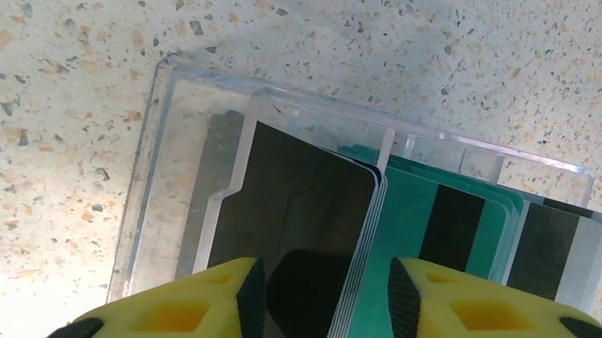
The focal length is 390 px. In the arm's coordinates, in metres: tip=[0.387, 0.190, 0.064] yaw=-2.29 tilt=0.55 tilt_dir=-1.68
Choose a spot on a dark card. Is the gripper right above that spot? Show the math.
Dark card: pixel (302, 199)
Going straight down, the gripper lands at: (327, 277)
Offset right in the image ≈ -0.003 m
Offset up in the image ≈ 0.017 m
Image right, in the arm's axes = (cos(yaw), sin(yaw)) = (cos(-2.29), sin(-2.29)) = (-0.659, -0.752)
Image up, in the arm's axes = (-sin(yaw), cos(yaw)) = (0.752, -0.659)
Move = offset right · image right + offset up · image up = -0.003 · (-0.659, -0.752) + 0.017 · (0.752, -0.659) = (0.015, -0.009) m
Target = tip + move = (0.387, 0.190) + (0.015, -0.009) = (0.402, 0.181) m
Length of the move = √(0.015² + (-0.009)²) = 0.017 m
Lined up (within 0.02 m)? 0.017 < 0.02, so yes
